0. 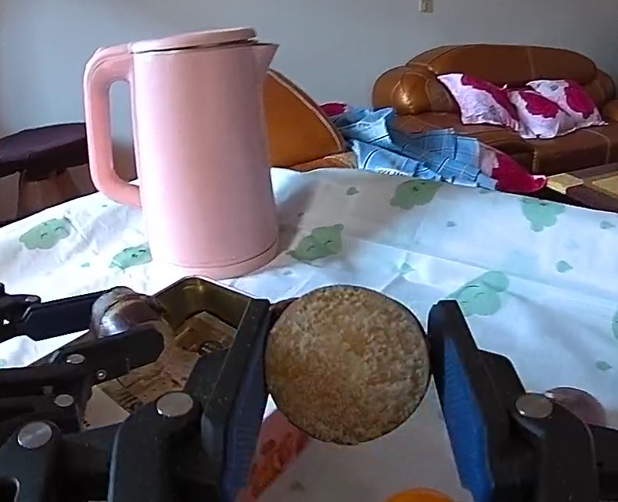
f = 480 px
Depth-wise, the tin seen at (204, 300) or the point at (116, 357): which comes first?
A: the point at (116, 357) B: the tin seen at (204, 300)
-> A: the point at (116, 357)
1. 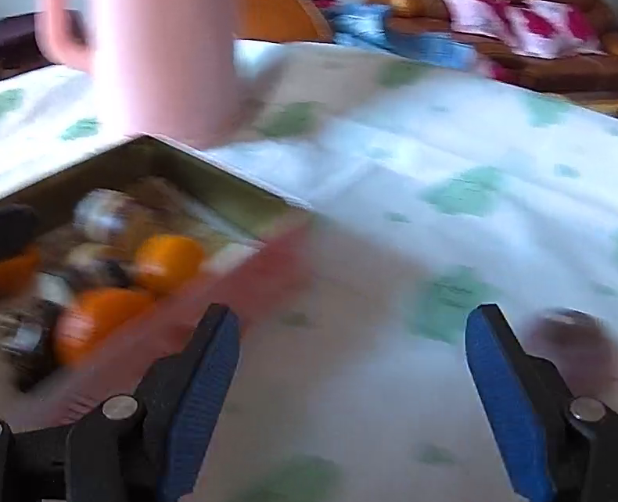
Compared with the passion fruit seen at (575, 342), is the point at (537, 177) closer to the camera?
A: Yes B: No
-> B: No
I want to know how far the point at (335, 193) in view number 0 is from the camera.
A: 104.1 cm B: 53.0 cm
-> B: 53.0 cm
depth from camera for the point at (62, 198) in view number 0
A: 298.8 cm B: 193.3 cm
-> B: 193.3 cm
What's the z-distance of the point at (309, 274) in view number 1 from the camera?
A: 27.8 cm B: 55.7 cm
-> A: 27.8 cm
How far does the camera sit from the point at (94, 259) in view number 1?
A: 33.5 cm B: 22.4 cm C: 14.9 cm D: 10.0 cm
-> B: 22.4 cm
